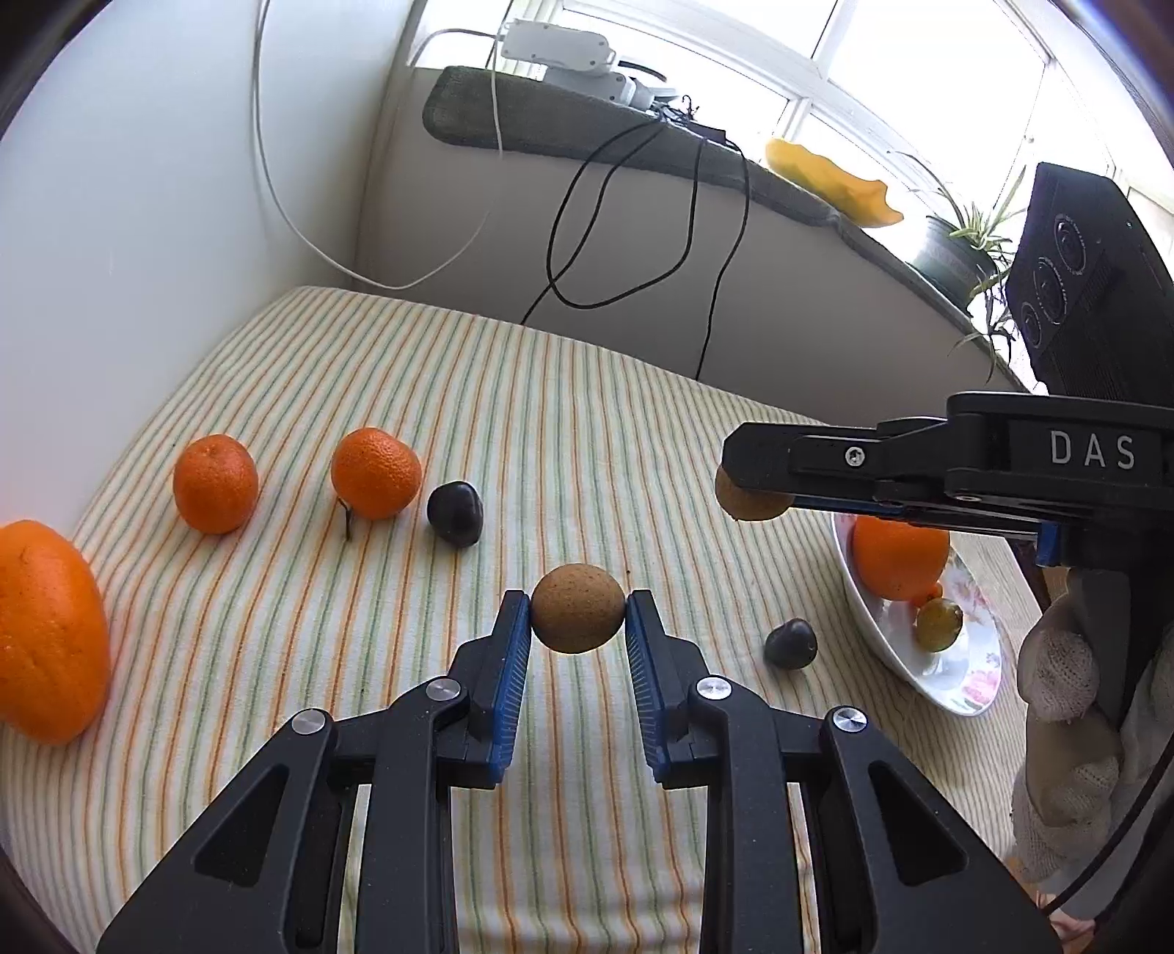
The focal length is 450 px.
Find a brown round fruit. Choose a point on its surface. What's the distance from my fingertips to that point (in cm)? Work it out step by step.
Where the fingertips would meet: pixel (577, 606), depth ~ 13.1 cm
Brown round fruit: pixel (577, 604), depth ~ 11.1 cm
Forward = object depth - fingertip depth = 11.1 - 13.1 = -2.0 cm
Right of the fingertips ~ 0.0 cm
Down from the fingertips ~ -0.6 cm
Straight-line distance = sqrt(forward**2 + right**2 + down**2) = sqrt((-2.0)**2 + 0.0**2 + (-0.6)**2) = 2.1 cm
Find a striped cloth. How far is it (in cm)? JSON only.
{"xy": [588, 452], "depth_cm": 24.1}
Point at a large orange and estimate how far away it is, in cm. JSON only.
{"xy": [376, 475], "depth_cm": 15.5}
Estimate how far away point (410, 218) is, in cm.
36.2
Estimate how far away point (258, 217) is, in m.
0.197
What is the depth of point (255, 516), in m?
0.150
